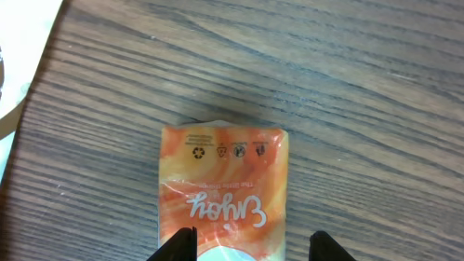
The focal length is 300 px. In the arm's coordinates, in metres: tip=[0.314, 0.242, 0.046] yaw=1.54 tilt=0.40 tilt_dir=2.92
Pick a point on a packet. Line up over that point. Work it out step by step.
Packet: at (222, 160)
Where the gripper would land: (251, 226)
Gap right in the image ≈ -0.011 m
Gap up in the image ≈ 0.025 m
Image right, in the arm's axes = (cos(yaw), sin(yaw)) = (cos(1.54), sin(1.54)) = (0.031, 1.000)
Image up, in the arm's axes = (-sin(yaw), cos(yaw)) = (-1.000, 0.031)
Move = gap right × image right + gap up × image up = -0.011 × (0.031, 1.000) + 0.025 × (-1.000, 0.031) = (-0.025, -0.010) m
New position = tip + move = (0.314, 0.242) + (-0.025, -0.010) = (0.289, 0.232) m
Length of the move = √((-0.025)² + (-0.010)²) = 0.027 m
Already lined up (within 0.02 m)? 0.027 ≥ 0.02, so no
